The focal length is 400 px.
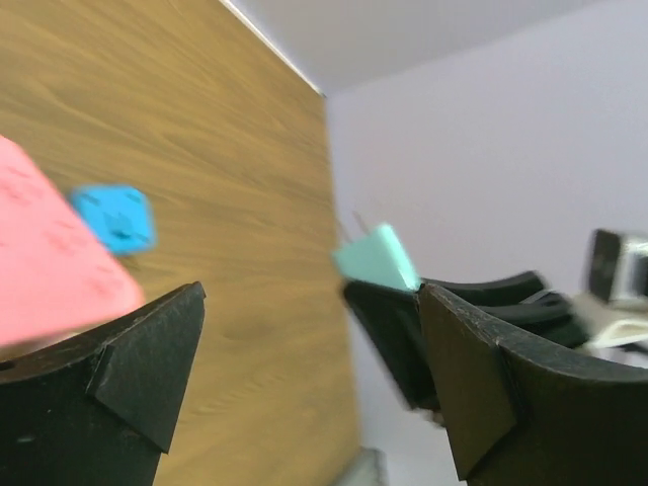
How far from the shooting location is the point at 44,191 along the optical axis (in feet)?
0.859

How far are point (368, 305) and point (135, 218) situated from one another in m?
0.231

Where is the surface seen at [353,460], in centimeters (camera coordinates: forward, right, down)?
(69.8, 4.8, 37.5)

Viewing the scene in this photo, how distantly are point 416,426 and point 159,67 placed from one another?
714 mm

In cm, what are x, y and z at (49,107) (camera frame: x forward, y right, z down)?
(30.5, -21.6, -11.0)

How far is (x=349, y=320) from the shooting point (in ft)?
2.544

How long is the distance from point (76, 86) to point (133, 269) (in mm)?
161

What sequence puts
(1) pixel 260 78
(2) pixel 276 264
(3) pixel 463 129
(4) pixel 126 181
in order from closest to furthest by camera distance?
(4) pixel 126 181
(2) pixel 276 264
(1) pixel 260 78
(3) pixel 463 129

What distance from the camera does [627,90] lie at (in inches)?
24.74

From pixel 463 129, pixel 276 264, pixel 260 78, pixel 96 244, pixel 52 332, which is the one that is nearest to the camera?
pixel 52 332

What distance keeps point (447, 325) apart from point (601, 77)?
0.736 metres

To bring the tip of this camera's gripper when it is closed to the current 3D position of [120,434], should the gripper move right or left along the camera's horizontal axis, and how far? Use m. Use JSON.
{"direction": "left", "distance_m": 0.042}

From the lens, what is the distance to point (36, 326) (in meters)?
0.236

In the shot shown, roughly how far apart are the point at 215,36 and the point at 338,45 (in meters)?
0.257

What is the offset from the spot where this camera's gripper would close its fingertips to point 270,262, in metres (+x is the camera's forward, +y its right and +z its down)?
(0.405, -0.072, 0.003)

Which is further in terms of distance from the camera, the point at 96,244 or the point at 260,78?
the point at 260,78

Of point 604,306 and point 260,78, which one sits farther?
point 260,78

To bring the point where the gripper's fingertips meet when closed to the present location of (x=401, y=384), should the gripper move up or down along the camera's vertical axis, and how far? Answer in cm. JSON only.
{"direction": "down", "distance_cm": 5.9}

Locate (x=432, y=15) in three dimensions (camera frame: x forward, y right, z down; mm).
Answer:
(635, 171, -377)

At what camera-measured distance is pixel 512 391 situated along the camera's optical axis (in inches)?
3.06

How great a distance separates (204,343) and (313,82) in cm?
58.7

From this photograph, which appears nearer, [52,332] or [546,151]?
[52,332]

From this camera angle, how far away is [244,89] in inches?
22.02

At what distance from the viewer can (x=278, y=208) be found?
598 mm

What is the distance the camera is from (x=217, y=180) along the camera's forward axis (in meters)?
0.475

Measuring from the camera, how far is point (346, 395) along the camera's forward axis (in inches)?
27.87

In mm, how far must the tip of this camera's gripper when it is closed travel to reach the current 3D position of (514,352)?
81
